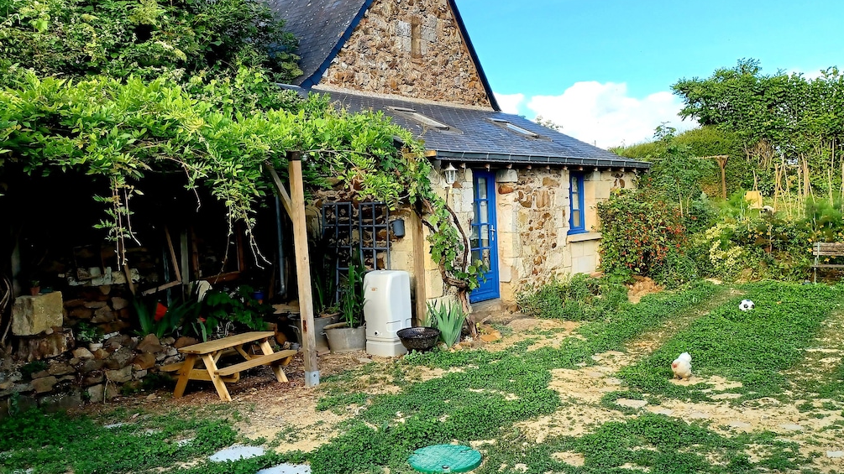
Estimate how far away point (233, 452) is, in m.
4.133
